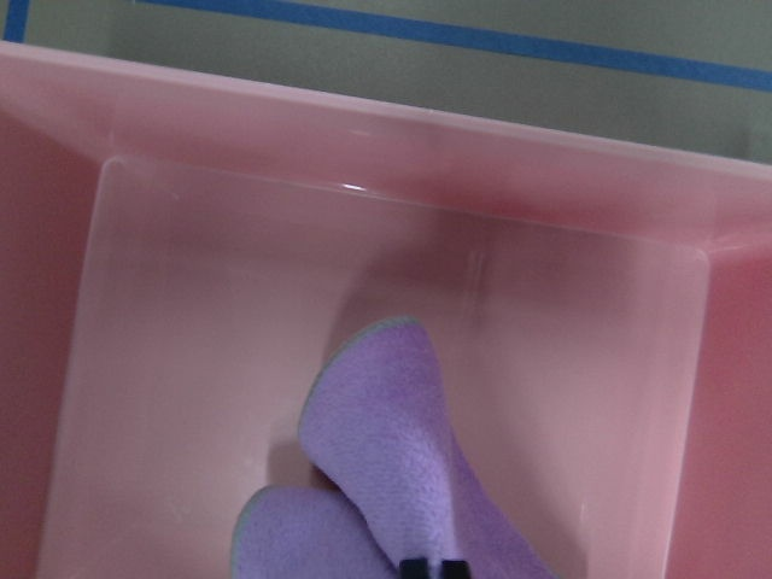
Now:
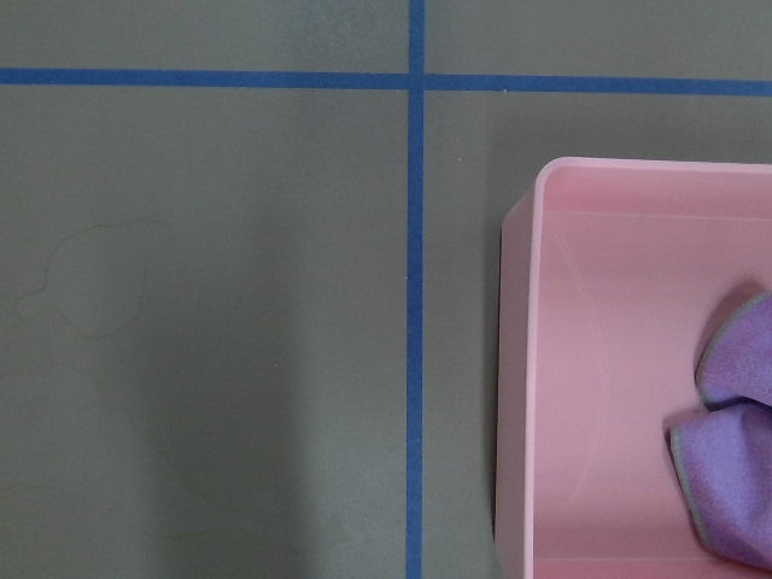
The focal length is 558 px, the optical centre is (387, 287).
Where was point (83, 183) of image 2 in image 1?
out of view
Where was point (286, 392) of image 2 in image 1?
out of view
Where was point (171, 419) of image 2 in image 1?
out of view
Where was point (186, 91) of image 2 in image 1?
out of view
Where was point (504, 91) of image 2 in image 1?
[135, 0]
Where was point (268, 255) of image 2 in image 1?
out of view
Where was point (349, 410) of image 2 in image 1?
out of view
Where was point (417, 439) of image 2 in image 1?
out of view
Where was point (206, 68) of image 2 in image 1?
out of view
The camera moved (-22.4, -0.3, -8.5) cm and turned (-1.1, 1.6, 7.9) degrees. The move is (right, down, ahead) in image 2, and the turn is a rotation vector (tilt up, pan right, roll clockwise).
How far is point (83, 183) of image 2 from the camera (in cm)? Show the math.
Same point in image 1: out of view, so can't triangulate
Estimated depth: about 34.4 cm
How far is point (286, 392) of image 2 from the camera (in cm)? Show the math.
Same point in image 1: out of view, so can't triangulate
Estimated depth: about 34.6 cm
